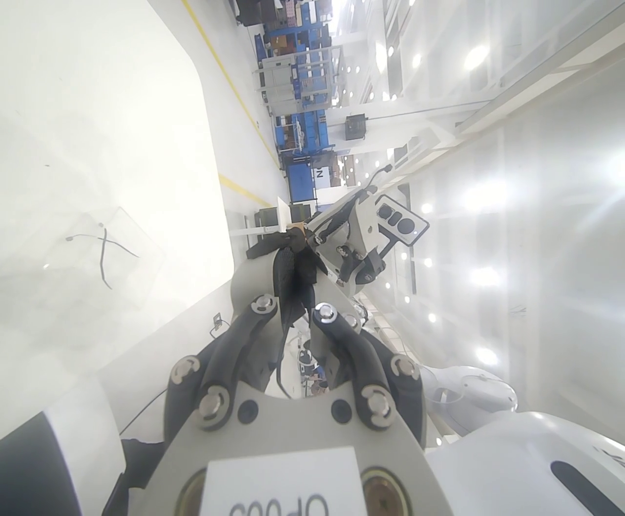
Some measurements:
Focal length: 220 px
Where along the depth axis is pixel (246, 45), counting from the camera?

145.3 inches

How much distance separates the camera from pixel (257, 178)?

142.0 inches

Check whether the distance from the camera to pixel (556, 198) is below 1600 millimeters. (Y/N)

N

